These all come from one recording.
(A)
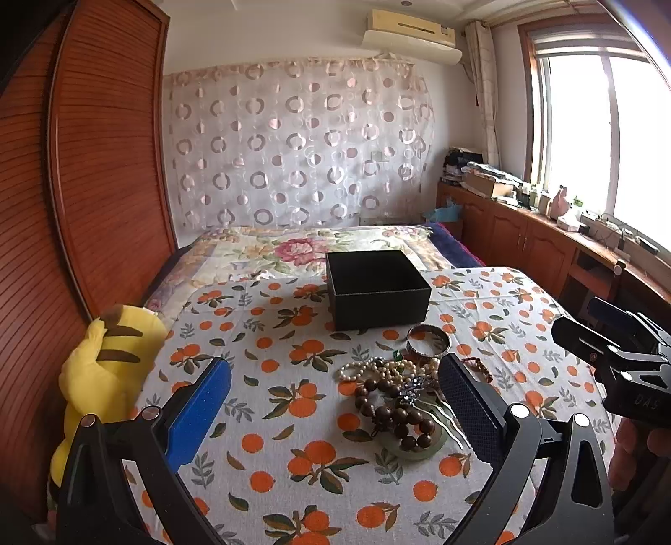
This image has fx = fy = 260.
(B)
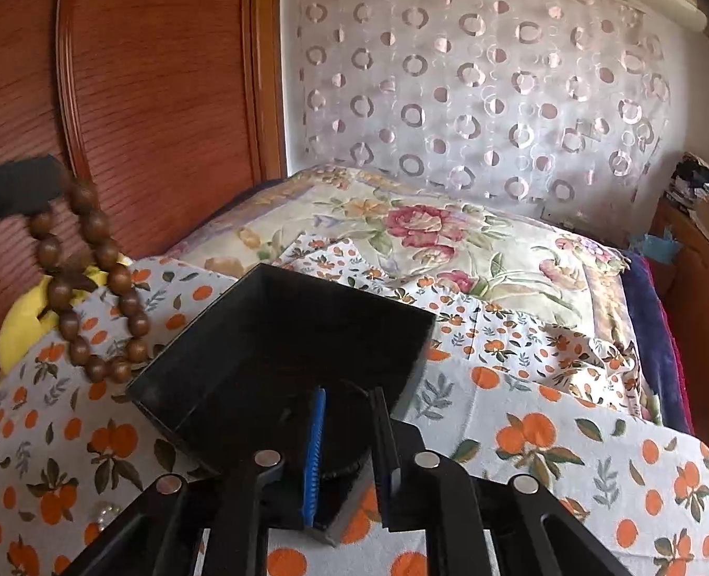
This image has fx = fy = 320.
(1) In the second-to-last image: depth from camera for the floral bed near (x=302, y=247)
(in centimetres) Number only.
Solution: 126.3
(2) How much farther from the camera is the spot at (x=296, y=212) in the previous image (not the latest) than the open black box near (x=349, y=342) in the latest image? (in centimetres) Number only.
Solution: 194.0
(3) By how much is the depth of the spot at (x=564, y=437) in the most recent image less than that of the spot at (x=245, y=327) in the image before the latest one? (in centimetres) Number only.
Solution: 17.8
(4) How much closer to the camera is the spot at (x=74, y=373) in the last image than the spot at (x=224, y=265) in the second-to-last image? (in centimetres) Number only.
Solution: 85.3
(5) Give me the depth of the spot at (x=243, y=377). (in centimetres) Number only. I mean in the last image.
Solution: 20.3
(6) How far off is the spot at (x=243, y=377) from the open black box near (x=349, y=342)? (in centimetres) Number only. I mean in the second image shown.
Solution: 7.7
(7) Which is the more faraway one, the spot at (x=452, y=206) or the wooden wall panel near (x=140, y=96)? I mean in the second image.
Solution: spot at (x=452, y=206)
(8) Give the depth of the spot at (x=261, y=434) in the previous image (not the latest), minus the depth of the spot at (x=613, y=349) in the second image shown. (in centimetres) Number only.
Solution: -29.9
